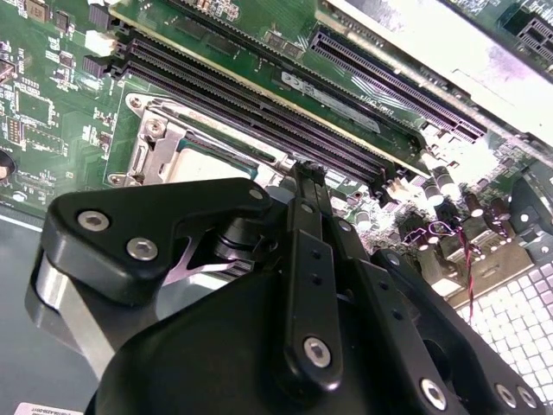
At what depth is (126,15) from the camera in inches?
4.21

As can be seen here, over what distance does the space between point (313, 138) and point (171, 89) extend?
6.9 cm

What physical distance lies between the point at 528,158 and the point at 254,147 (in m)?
0.14

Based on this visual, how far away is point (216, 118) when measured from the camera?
0.548 ft

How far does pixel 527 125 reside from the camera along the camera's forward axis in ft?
0.27

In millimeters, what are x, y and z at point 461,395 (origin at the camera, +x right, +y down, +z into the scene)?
(45, 46, 82)

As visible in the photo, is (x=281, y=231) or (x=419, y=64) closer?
(x=419, y=64)

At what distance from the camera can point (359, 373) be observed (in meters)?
0.07

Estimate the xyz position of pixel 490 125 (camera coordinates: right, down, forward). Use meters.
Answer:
(0.052, -0.019, 0.082)

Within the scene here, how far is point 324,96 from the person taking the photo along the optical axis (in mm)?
140

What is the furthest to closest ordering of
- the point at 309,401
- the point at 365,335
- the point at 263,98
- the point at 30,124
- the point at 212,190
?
the point at 30,124
the point at 263,98
the point at 212,190
the point at 365,335
the point at 309,401

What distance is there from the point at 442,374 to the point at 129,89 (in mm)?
165

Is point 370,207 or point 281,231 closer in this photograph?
point 281,231

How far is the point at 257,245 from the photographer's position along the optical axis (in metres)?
0.11

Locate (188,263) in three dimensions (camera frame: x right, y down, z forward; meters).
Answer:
(-0.026, 0.017, 0.103)

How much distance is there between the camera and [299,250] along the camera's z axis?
0.296 ft

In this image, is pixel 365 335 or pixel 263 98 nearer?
pixel 365 335

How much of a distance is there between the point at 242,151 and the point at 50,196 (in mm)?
131

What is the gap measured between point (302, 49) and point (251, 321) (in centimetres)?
11.4

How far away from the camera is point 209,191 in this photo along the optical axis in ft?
0.34

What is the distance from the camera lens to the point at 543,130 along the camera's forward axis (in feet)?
0.27

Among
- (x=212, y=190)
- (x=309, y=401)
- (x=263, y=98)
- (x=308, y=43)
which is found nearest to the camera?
(x=309, y=401)

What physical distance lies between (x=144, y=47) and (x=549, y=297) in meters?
0.22
